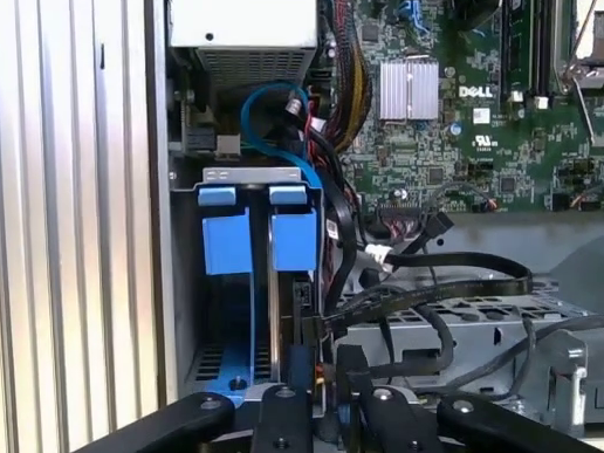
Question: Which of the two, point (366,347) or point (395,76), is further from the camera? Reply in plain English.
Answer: I'd go with point (395,76).

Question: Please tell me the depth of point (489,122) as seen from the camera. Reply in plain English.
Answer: Looks like 35.6 cm.

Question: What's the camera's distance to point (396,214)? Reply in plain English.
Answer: Depth: 35.1 cm.

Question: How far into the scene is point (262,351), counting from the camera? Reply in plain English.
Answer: Somewhere near 25.7 cm.

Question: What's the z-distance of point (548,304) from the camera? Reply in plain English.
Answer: About 32.2 cm from the camera.

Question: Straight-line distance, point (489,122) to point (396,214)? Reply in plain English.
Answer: Approximately 10.2 cm.

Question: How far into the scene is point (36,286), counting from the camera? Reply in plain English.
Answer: The camera is 35.3 cm from point (36,286).

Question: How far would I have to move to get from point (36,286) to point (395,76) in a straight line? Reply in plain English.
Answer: That's roughly 31.6 cm.

